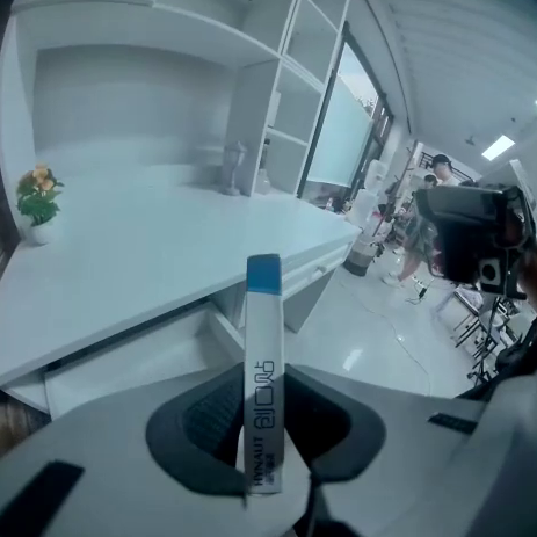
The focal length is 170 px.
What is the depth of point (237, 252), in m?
0.309
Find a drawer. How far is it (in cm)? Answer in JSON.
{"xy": [143, 355], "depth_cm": 28.4}
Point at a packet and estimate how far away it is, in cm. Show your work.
Position in the image: (263, 368)
Opposite edges: (243, 374), (283, 374)
Size in pixels = 283 - 243 = 40 px
Physical size ≈ 2.2 cm
Distance from the camera = focal length * physical size / size in pixels = 170 * 2.2 / 40 = 9.4 cm
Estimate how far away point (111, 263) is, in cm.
21.7
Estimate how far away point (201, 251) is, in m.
0.288
